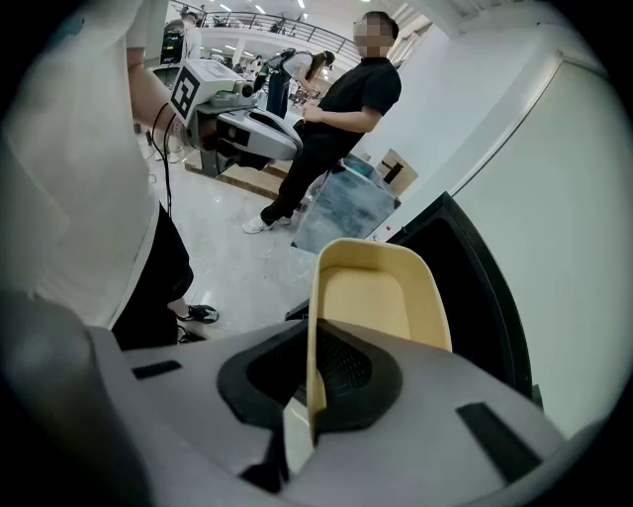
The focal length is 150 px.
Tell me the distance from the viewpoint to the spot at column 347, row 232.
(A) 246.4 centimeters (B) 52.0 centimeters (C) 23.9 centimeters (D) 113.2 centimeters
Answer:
D
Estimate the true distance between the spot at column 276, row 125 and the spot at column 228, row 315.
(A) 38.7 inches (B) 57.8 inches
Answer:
A
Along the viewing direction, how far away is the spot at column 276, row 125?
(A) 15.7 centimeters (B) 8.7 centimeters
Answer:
A
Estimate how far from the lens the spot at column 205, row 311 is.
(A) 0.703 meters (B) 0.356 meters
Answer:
A
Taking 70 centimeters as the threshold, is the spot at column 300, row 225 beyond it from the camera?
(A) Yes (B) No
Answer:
A
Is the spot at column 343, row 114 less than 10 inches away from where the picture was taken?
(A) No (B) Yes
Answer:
A
